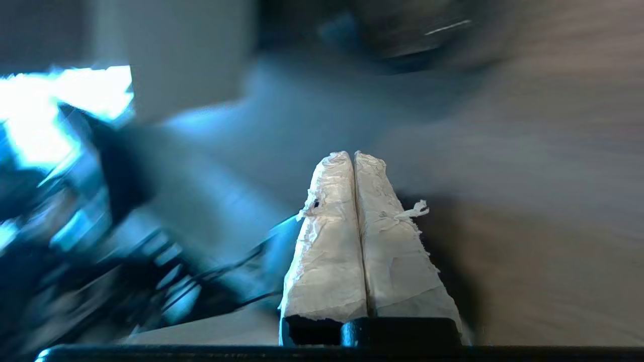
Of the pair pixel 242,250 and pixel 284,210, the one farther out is pixel 242,250.
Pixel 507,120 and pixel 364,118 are three hundred fifteen millimetres apart.
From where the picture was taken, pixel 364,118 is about seven hundred ninety-eight millimetres away.
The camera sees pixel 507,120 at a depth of six hundred seventeen millimetres.
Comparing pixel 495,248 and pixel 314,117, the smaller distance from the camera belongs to pixel 495,248.
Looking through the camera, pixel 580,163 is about five hundred sixty-five millimetres away.
